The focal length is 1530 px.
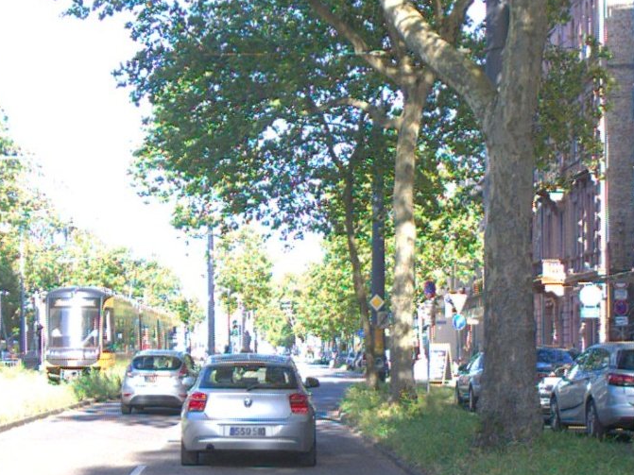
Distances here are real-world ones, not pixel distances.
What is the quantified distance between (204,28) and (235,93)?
31.5ft

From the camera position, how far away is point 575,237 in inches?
2581

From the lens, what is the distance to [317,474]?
1896 cm

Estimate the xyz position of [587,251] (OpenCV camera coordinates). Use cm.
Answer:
(1091, 58, 6215)

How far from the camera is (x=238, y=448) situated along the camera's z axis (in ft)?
60.9

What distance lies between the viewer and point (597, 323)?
6101 centimetres

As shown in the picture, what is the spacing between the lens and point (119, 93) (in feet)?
128

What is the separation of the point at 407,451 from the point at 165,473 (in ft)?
11.9

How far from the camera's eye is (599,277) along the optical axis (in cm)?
5913

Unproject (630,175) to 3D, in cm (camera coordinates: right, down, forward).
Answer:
(1197, -225, 5899)

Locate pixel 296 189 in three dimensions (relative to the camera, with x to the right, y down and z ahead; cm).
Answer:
(-64, -142, 4742)

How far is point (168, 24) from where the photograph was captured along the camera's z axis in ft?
126

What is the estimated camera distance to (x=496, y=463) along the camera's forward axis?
15.8 m

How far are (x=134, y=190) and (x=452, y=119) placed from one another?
27.6 m

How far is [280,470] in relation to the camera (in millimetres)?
19240
